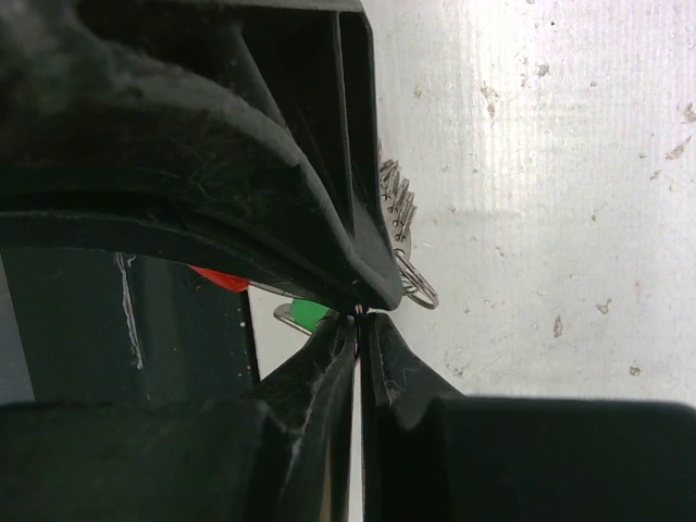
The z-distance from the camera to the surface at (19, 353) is 27.7 cm.
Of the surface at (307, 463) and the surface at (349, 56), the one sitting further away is the surface at (349, 56).
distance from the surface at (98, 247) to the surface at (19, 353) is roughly 25.0 cm
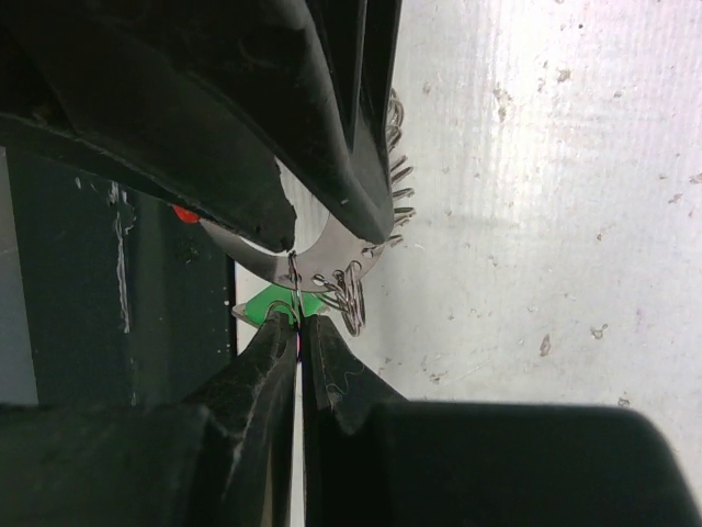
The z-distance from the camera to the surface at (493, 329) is 23.7 cm.
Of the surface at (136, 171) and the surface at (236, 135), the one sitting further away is the surface at (236, 135).
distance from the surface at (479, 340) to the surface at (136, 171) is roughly 18.9 cm
